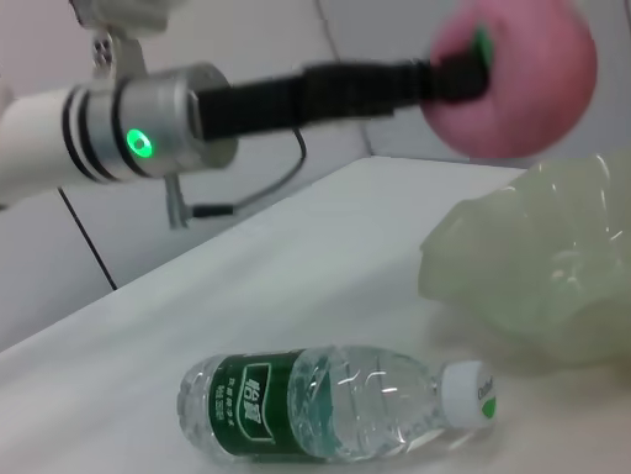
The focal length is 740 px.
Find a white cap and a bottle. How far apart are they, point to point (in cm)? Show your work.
White cap: at (467, 395), depth ≈ 35.0 cm
Bottle: at (350, 404), depth ≈ 37.9 cm
Difference across the image ≈ 5.3 cm
Depth difference = 37.9 - 35.0 = 2.9 cm
Distance = √(difference across the image² + depth difference²) = √(5.3² + 2.9²) = 6.0 cm
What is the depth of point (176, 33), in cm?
81.0
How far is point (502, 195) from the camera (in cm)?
51.0
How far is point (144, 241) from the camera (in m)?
0.874
